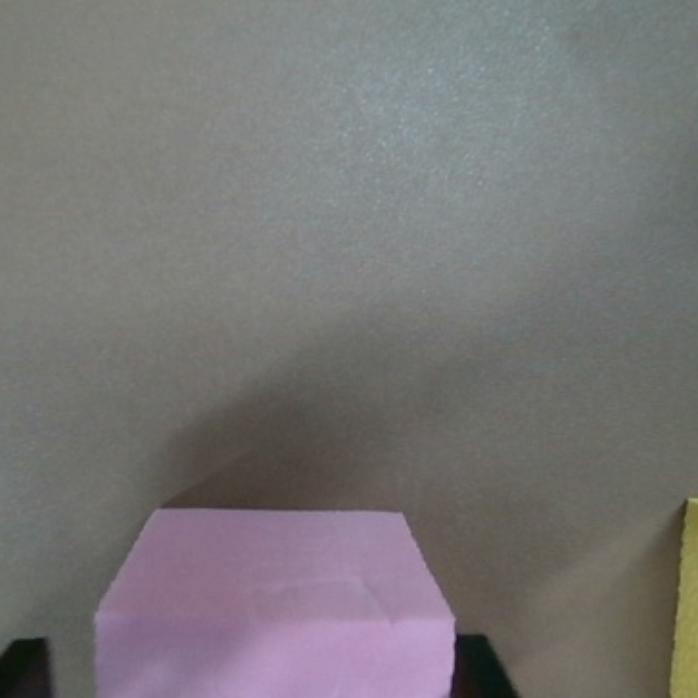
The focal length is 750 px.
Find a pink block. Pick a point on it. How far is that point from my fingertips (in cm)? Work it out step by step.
Where the fingertips would meet: at (251, 654), depth ~ 16.4 cm
Pink block: at (277, 645), depth ~ 13.0 cm
Ahead = object depth - fingertip depth = 13.0 - 16.4 = -3.4 cm
Right of the fingertips ~ 0.7 cm
Down from the fingertips ~ -1.4 cm
Total distance = sqrt(ahead**2 + right**2 + down**2) = sqrt((-3.4)**2 + 0.7**2 + (-1.4)**2) = 3.7 cm
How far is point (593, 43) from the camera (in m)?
0.172
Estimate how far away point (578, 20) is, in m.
0.171
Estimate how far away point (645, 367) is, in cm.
18.2
